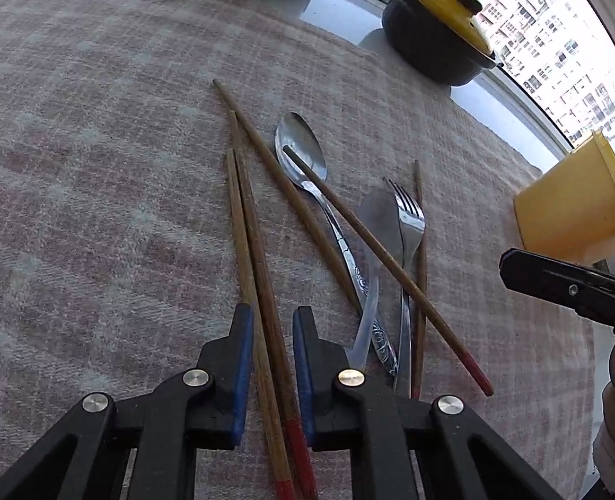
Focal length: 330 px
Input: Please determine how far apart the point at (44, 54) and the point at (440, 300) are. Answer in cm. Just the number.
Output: 32.8
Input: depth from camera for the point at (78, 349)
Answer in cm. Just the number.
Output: 11.0
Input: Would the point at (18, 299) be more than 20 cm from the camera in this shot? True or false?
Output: false
